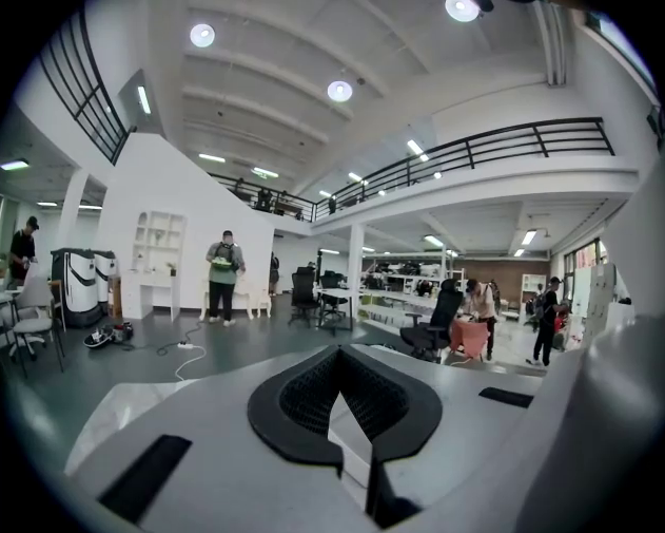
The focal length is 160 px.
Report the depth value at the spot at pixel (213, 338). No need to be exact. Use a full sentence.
The camera is separated from the spot at pixel (213, 338) by 1.8 m.
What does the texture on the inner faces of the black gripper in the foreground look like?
The inner faces are covered in a fine, dark, repeating texture of small bumps or ridges.
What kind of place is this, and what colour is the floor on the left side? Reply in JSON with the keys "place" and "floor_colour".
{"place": "large indoor workspace with an upper balcony", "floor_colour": "dark grey-green"}
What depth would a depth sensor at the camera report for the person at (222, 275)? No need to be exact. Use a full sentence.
In this image, the depth of the person at (222, 275) is roughly 2.3 m.
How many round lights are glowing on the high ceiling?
Three round lights
